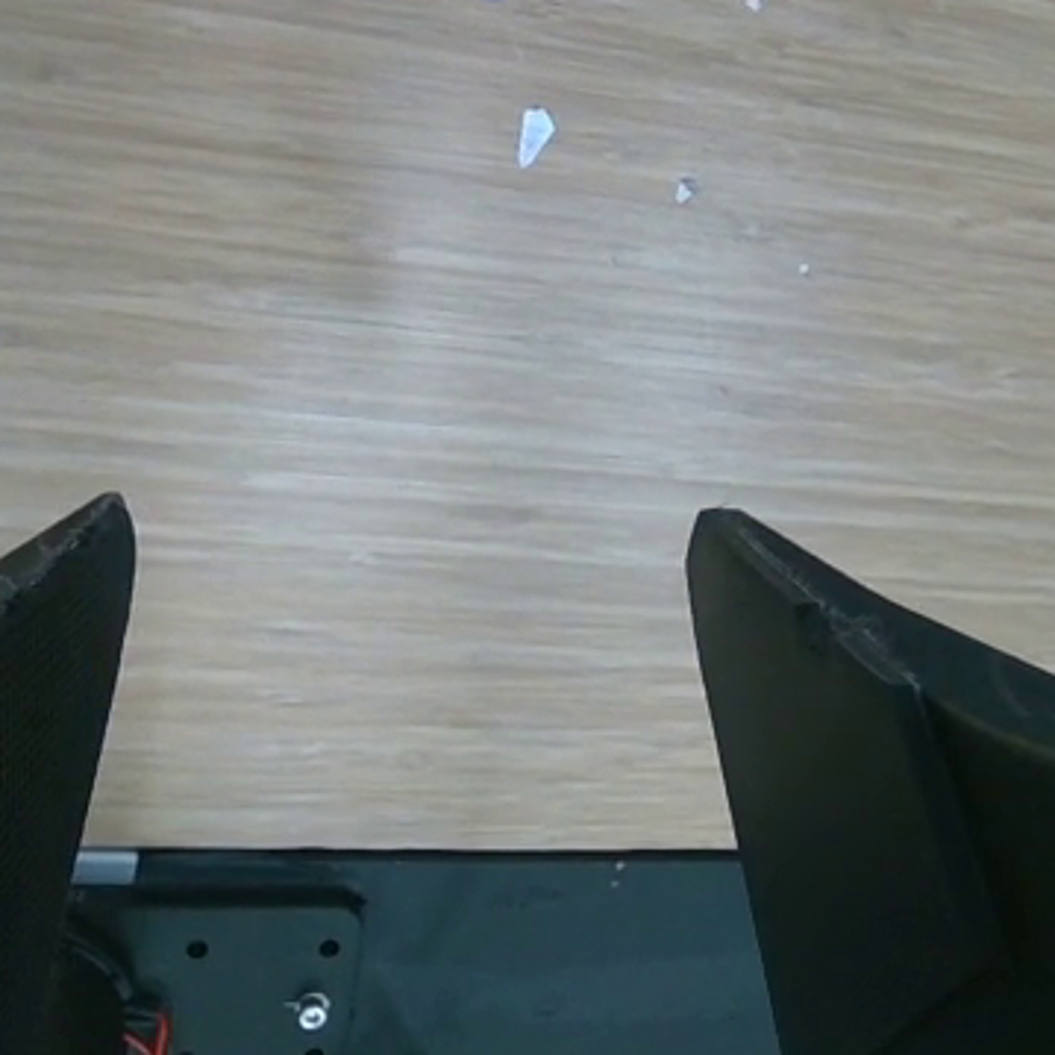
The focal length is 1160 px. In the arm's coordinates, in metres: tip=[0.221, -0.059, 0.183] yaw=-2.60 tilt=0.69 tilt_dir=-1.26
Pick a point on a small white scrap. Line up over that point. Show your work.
Small white scrap: at (539, 127)
Going straight down, the gripper lands at: (308, 322)
Error right in the picture: about 0.064 m
Error up in the picture: about 0.052 m
Picture right, in the arm's axes = (cos(yaw), sin(yaw)) = (cos(-2.60), sin(-2.60)) = (-0.857, -0.516)
Picture up, in the arm's axes = (-sin(yaw), cos(yaw)) = (0.516, -0.857)
Move = error right * picture right + error up * picture up = 0.064 * (-0.857, -0.516) + 0.052 * (0.516, -0.857) = (-0.028, -0.078) m
Target = tip + move = (0.221, -0.059) + (-0.028, -0.078) = (0.193, -0.137) m
Length of the move = sqrt((-0.028)^2 + (-0.078)^2) = 0.083 m
Lined up already (within 0.02 m)? 0.083 >= 0.02, so no
